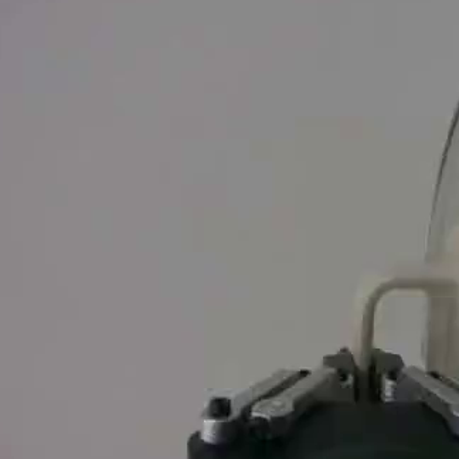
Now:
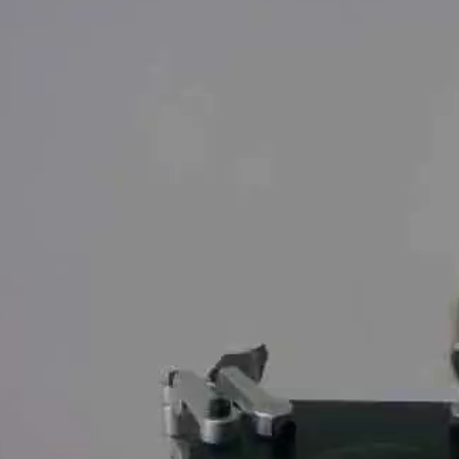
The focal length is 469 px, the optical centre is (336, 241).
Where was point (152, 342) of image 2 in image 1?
[143, 334]
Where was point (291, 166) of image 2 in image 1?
[266, 117]
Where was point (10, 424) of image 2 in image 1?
[9, 437]
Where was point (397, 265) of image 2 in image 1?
[402, 215]
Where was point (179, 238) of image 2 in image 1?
[153, 217]
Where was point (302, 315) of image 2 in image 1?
[302, 284]
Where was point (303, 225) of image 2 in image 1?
[290, 184]
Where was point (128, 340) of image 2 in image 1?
[117, 335]
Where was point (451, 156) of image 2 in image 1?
[450, 80]
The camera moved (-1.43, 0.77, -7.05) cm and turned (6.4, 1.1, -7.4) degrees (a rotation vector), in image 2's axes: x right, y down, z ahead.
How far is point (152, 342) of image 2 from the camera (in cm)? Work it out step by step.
Same point in image 1: (143, 334)
Lens distortion: small
With the camera's turn undone = (143, 334) rotated by (-6.4, -1.1, 7.4) degrees = (113, 363)
Disparity in x = 113 - 152 = -39 px
Pixels from centre = 113 - 336 = -223 px
Depth = (focal length * move right - pixels from centre * move ahead) / disparity = (469 * (-1.43) - (-223) * (-7.05)) / (-39) = (-670.67 - 1572.15) / (-39) = -2242.82 / (-39) = 57.5 cm
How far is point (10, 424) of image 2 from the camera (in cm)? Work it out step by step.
Same point in image 1: (9, 437)
Lens distortion: small
With the camera's turn undone = (9, 437) rotated by (-6.4, -1.1, 7.4) degrees = (-49, 457)
Disparity in x = -49 - 10 = -59 px
Pixels from centre = -49 - 336 = -385 px
Depth = (focal length * move right - pixels from centre * move ahead) / disparity = (469 * (-1.43) - (-385) * (-7.05)) / (-59) = (-670.67 - 2714.25) / (-59) = -3384.92 / (-59) = 57.4 cm
